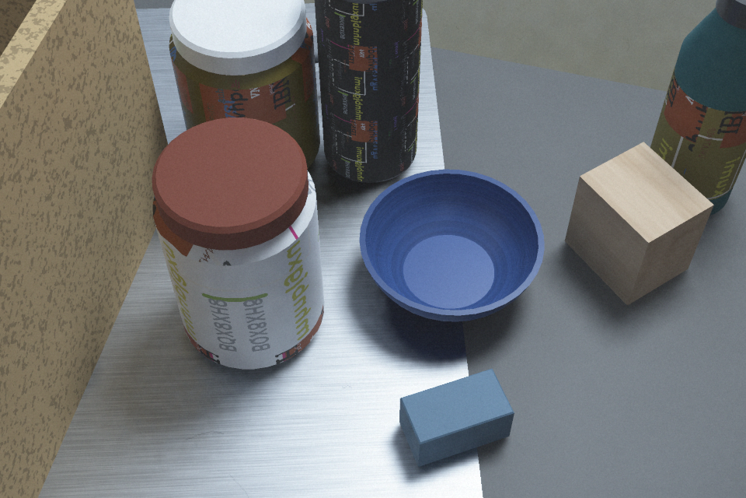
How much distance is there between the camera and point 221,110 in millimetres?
518

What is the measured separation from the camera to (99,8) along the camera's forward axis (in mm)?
443

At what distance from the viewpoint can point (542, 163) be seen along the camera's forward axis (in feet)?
1.922

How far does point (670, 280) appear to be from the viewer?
535mm

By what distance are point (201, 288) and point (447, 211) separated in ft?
0.515

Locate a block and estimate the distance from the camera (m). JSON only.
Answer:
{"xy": [455, 417], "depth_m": 0.460}

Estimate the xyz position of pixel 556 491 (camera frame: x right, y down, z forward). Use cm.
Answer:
(8.3, 11.0, 46.5)

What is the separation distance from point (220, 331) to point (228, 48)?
13.6 cm

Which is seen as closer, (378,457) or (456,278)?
(378,457)

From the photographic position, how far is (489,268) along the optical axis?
535 mm

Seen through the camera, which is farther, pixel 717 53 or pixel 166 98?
pixel 166 98

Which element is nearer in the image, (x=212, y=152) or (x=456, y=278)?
(x=212, y=152)

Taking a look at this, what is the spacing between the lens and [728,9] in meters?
0.467

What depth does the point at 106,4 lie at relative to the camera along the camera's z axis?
1.472ft

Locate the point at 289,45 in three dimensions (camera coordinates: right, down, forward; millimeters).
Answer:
(-41, -100, 504)

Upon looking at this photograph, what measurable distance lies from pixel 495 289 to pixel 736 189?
15.8 cm

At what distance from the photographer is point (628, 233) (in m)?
0.495

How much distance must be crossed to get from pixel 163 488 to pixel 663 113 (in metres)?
0.311
